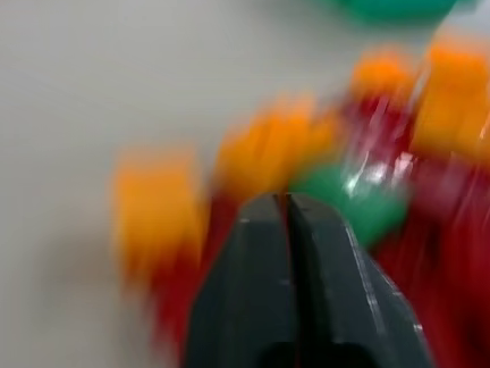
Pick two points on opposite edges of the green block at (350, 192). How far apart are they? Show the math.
Actual size ≈ 3.5 cm
Edge pixels: (318, 168), (396, 228)
Apparent size = √((396 − 318)² + (228 − 168)²) = 98 px
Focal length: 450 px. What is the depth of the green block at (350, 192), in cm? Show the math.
Depth = focal length × actual size ÷ apparent size = 450 × 3.5 ÷ 98 = 16.1 cm
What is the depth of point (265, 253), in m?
0.069
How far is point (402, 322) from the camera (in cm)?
6.3
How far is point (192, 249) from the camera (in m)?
0.150
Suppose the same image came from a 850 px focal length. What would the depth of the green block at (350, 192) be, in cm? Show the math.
Depth = focal length × actual size ÷ apparent size = 850 × 3.5 ÷ 98 = 30.4 cm
